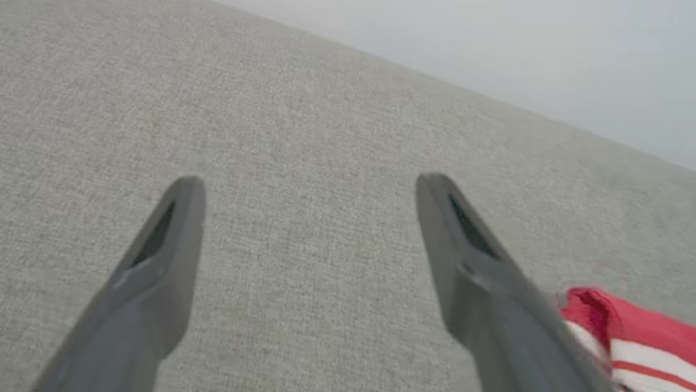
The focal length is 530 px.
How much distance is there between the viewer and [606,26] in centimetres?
60.1

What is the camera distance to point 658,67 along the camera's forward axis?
25.20 inches

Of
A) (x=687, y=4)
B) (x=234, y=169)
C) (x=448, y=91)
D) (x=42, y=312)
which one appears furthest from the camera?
(x=687, y=4)

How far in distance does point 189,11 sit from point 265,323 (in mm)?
271

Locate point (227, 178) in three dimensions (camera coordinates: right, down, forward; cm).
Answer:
(-5.9, -0.9, 26.2)

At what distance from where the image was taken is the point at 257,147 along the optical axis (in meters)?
0.285

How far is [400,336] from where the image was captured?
0.235 meters

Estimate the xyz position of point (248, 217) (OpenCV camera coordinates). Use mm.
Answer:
(-46, 9, 249)

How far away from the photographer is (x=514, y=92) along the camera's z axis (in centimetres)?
65.7

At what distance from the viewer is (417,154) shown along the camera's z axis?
33.0 cm

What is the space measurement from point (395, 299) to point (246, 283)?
66 mm

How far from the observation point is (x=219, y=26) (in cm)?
38.5

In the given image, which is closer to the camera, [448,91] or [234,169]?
[234,169]

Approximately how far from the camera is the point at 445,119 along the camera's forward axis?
1.251 ft

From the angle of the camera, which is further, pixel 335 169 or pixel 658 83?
pixel 658 83

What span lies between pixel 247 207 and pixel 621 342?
0.186 meters

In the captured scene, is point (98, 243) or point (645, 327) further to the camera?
point (645, 327)

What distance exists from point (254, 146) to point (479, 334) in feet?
0.719

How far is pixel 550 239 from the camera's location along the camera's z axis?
0.315 m

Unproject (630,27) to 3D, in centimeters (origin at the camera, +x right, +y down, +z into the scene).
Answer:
(32.4, -19.3, 60.3)

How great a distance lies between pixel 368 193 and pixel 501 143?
0.138 m

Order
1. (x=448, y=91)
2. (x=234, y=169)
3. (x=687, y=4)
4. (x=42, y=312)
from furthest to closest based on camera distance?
(x=687, y=4) > (x=448, y=91) > (x=234, y=169) > (x=42, y=312)
